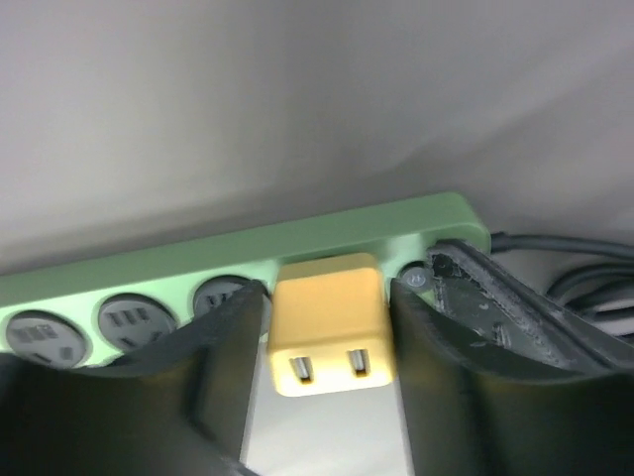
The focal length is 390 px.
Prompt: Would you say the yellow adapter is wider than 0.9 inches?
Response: Yes

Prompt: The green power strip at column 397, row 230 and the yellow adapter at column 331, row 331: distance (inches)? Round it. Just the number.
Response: 2

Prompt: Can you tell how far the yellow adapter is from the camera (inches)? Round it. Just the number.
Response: 5

